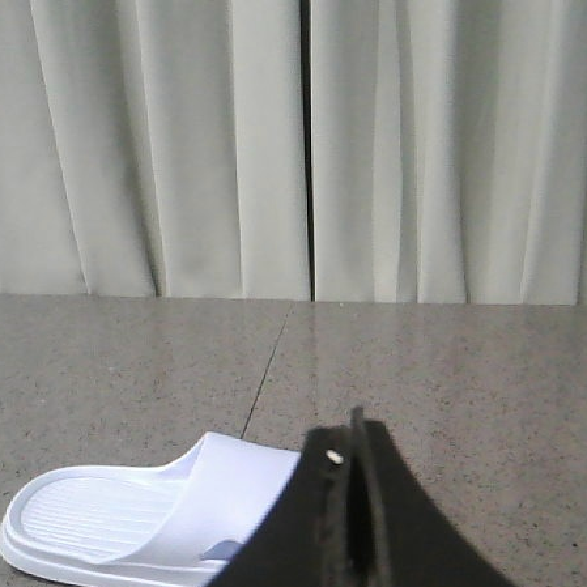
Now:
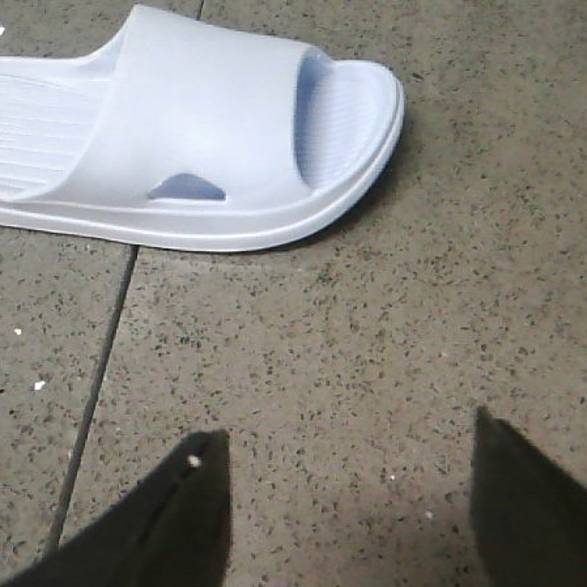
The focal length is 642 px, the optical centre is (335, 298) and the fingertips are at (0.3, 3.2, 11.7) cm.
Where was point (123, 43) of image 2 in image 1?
[198, 456]
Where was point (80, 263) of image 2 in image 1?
out of view
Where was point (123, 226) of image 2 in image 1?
[176, 584]
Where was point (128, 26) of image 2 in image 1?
[202, 446]
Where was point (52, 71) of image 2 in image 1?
[138, 475]
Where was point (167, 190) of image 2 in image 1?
[215, 553]
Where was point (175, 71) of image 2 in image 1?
[231, 472]
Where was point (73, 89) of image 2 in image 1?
[151, 488]
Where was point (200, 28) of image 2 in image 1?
[249, 446]
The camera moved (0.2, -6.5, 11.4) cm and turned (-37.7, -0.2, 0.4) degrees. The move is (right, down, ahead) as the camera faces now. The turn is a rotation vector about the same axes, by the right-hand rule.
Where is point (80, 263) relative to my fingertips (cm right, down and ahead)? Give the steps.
Match in image 1: out of view, so can't triangulate
Estimated depth: about 28.0 cm
Right of the camera = (x - centre x) * depth / focal length = (80 - 335) * 28.0 / 642 = -11.1 cm
Down from the camera = (y - centre y) * depth / focal length = (263 - 298) * 28.0 / 642 = -1.5 cm
From the fingertips = (right, down, depth) - fingertips = (-11.1, -1.5, 28.0) - (0.3, 3.2, 11.7) = (-11.4, -4.7, 16.3) cm
Would closing now pinch that exact spot? no
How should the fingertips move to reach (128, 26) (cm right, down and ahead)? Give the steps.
Match in image 1: (202, 446)
Lens distortion: small
Corrected for the turn = (202, 446) rotated by (37.7, 0.2, -0.4) degrees = (194, 4)
Parallax in x = 194 - 128 = 66 px
Pixels from centre = 194 - 335 = -141 px
Depth = (focal length * move right - pixels from centre * move ahead) / parallax = (642 * 0.2 - (-141) * 11.4) / 66 = (128.4 - (-1607.4)) / 66 = 1735.8 / 66 = 26.3 cm
Right of the camera: about -8.4 cm
Down from the camera: about -11.0 cm
From the fingertips = (right, down, depth) - fingertips = (-8.4, -11.0, 26.3) - (0.3, 3.2, 11.7) = (-8.7, -14.2, 14.6) cm
Would closing now pinch that exact spot? no
